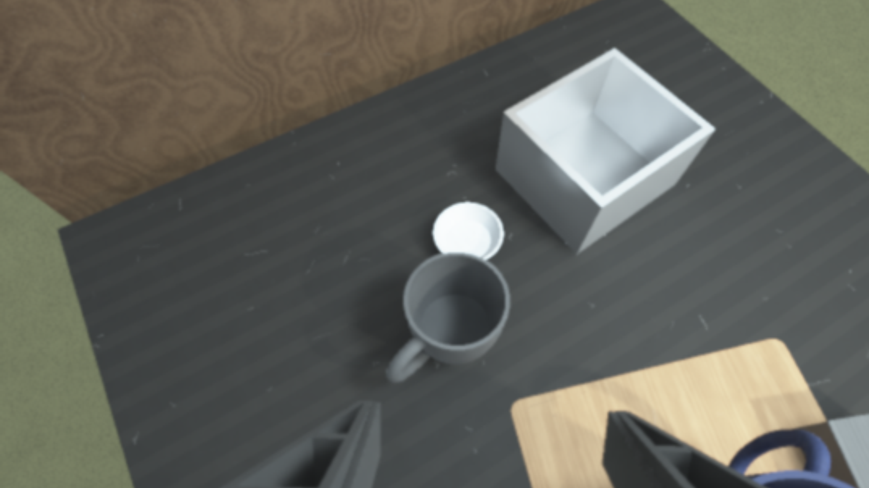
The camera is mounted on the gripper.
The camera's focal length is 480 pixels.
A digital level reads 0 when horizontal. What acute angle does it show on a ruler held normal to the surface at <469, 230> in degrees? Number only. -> 89
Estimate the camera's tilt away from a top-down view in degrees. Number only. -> 29
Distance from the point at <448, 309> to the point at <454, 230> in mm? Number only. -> 73
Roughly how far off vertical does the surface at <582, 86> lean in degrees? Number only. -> 0
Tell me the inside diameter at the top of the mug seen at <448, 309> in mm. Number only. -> 66
